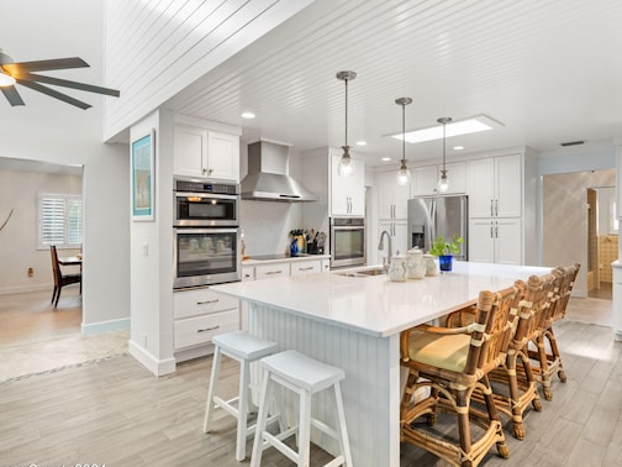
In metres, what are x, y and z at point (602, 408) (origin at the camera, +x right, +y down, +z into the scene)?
(2.15, 1.28, 2.60)

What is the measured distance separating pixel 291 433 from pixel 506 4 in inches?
103

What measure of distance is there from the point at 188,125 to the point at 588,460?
159 inches

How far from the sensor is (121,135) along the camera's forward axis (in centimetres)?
450

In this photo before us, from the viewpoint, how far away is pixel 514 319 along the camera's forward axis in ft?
6.87

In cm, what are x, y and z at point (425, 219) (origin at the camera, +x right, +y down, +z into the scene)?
(186, -23, 584)

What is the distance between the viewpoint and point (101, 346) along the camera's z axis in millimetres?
4297

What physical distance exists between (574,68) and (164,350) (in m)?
4.07

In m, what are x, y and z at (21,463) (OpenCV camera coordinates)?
(-1.67, 1.33, 2.20)

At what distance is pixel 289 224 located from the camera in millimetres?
5488

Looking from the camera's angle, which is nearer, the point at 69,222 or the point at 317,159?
the point at 317,159

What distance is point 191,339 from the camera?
372cm

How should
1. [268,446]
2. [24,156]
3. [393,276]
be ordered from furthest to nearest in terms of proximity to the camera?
[24,156] > [393,276] > [268,446]

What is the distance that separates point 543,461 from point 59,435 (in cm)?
301

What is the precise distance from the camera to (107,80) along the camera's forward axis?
466cm

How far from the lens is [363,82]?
9.31ft

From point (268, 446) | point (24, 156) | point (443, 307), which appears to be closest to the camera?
point (443, 307)

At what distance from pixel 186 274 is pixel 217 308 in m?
0.51

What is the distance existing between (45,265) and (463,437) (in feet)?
29.0

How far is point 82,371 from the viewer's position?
357 cm

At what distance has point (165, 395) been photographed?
304 centimetres

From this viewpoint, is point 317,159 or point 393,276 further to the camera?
point 317,159

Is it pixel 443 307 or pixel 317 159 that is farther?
pixel 317 159
